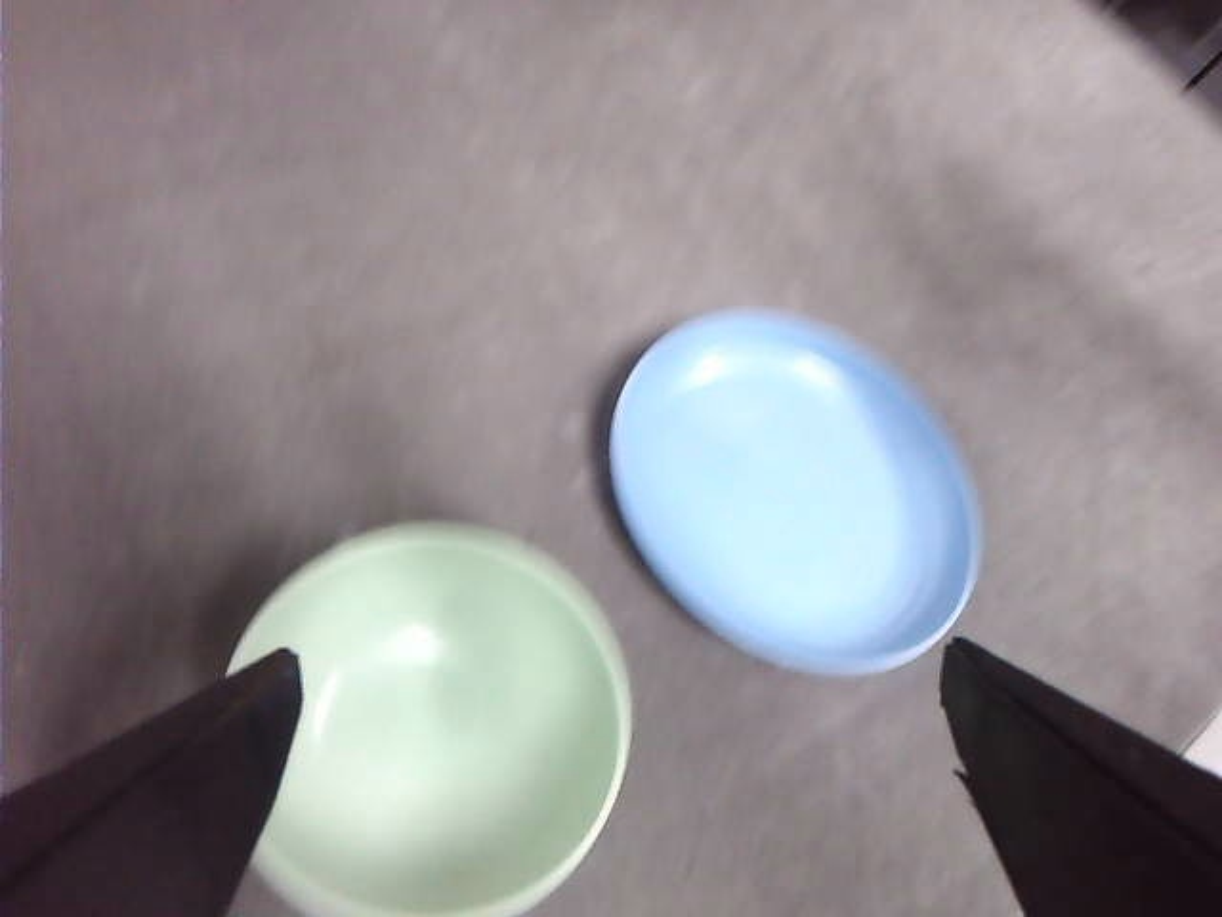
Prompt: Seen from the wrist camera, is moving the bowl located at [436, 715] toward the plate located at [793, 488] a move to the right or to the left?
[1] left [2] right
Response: 2

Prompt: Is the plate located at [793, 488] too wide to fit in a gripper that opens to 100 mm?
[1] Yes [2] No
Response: 1

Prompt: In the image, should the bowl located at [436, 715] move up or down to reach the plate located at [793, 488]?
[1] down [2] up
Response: 2

